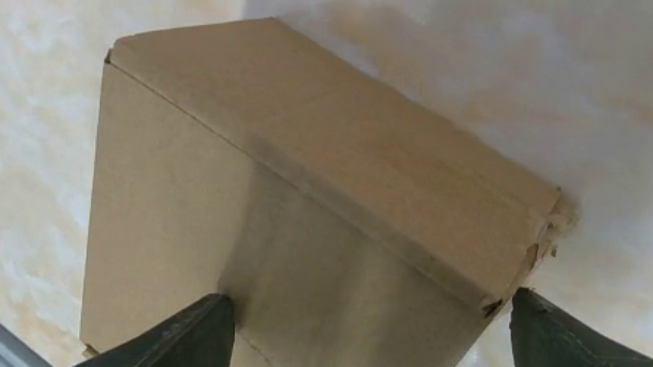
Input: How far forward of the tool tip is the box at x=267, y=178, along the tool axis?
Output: Looking down the gripper's axis, the fingertips are behind the box by 0.3 inches.
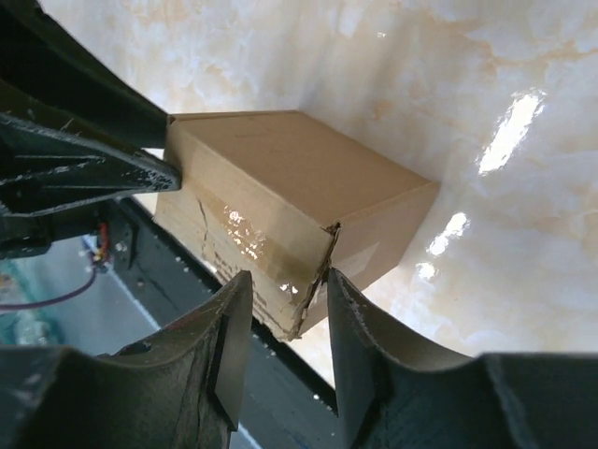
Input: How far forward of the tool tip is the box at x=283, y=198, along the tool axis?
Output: Looking down the gripper's axis, the fingertips are behind the box by 0.9 inches.
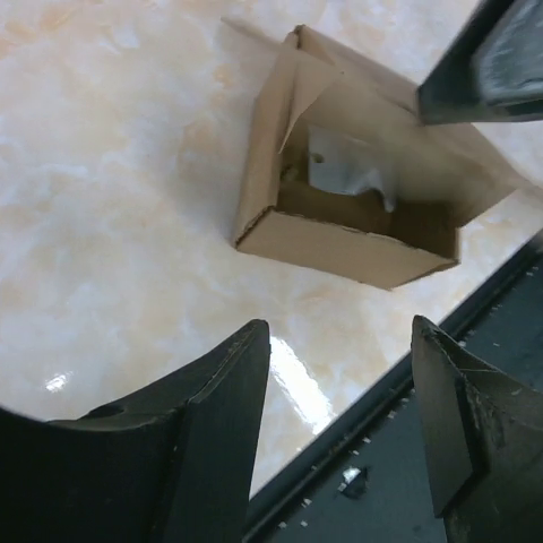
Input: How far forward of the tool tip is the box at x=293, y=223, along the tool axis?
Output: Looking down the gripper's axis, the fingertips are behind the box by 2.8 inches.
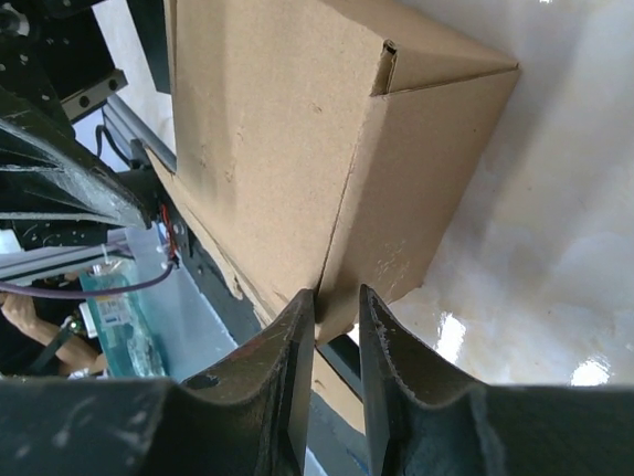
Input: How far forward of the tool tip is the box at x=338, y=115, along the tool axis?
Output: Looking down the gripper's axis, the fingertips are behind the box by 0.5 inches.
